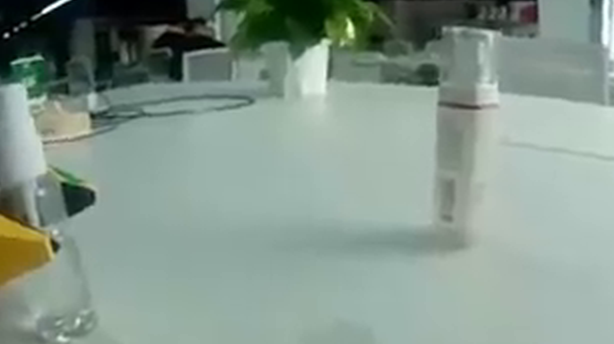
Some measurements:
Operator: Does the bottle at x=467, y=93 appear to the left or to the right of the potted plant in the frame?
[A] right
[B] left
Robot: A
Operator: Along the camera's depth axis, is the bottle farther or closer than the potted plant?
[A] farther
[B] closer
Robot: B
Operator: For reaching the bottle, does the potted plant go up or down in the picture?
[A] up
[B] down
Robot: B
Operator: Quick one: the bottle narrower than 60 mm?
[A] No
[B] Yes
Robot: B
